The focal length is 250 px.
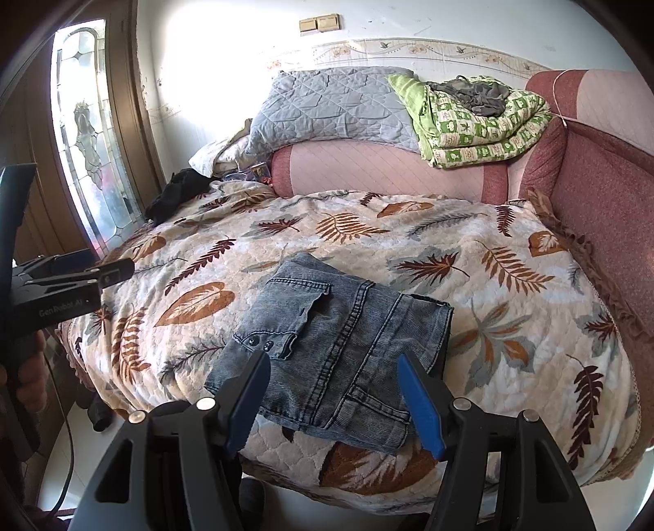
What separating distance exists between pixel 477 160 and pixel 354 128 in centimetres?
36.7

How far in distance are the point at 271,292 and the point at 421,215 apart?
419 millimetres

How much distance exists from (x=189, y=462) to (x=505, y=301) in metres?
0.415

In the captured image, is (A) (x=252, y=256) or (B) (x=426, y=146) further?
(B) (x=426, y=146)

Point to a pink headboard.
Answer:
(604, 195)

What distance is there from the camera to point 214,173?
0.824m

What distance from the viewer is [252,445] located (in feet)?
0.765

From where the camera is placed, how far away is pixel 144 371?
0.299 metres

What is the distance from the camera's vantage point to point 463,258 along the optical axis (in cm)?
41.1

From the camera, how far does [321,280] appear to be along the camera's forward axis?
12.55 inches

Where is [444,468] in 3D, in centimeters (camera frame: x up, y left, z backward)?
(-17.6, -11.0, -18.0)

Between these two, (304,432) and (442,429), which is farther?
(304,432)

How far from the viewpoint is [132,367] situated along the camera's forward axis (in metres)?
0.299

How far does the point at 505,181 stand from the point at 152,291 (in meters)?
0.999

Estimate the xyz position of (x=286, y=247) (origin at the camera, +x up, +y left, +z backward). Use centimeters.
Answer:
(8.4, 9.4, -51.0)

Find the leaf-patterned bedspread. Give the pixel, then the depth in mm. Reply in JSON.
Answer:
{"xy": [510, 286], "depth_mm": 347}

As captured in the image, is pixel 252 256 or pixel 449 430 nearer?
pixel 449 430

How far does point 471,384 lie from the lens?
0.775 feet

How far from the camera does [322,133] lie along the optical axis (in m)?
0.677
